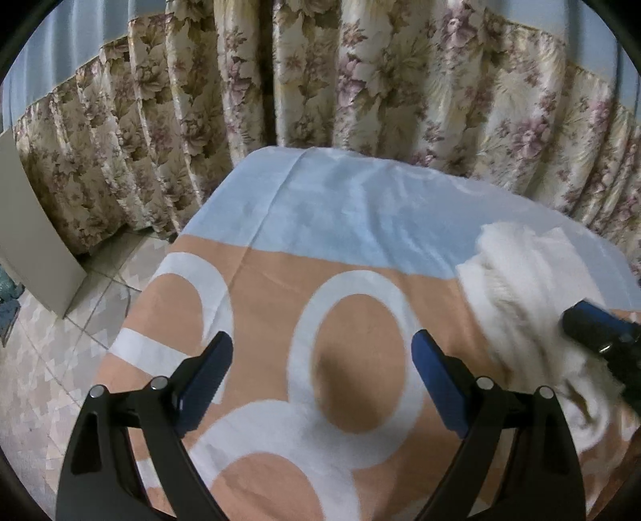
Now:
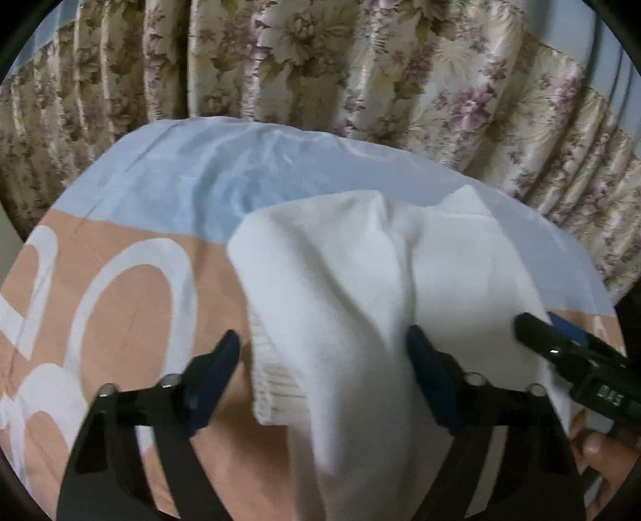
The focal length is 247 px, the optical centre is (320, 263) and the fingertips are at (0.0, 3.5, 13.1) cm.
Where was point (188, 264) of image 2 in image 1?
[399, 292]
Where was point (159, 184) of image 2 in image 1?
[324, 217]
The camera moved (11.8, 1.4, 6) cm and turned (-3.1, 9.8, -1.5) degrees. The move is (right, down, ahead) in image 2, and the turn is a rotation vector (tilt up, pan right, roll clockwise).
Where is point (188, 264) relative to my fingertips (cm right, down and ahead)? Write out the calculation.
In image 1: (399, 292)
Lens distortion: too large to triangulate
Depth by eye ≈ 14.8 cm
Right of the camera ≈ -8.9 cm
Down from the camera ≈ 0.1 cm
From the fingertips = (right, down, depth) - fingertips = (-8.9, 0.1, 14.8) - (0.0, 3.5, 13.1) = (-8.9, -3.4, 1.7) cm
Between the fingers? no
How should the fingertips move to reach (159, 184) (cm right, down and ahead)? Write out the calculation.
In image 1: (324, 217)
Lens distortion: too large to triangulate
Depth by eye ≈ 19.0 cm
Right of the camera ≈ -15.4 cm
Down from the camera ≈ -7.5 cm
From the fingertips = (right, down, depth) - fingertips = (-15.4, -7.5, 19.0) - (0.0, 3.5, 13.1) = (-15.4, -11.0, 5.9) cm
Between the fingers? no
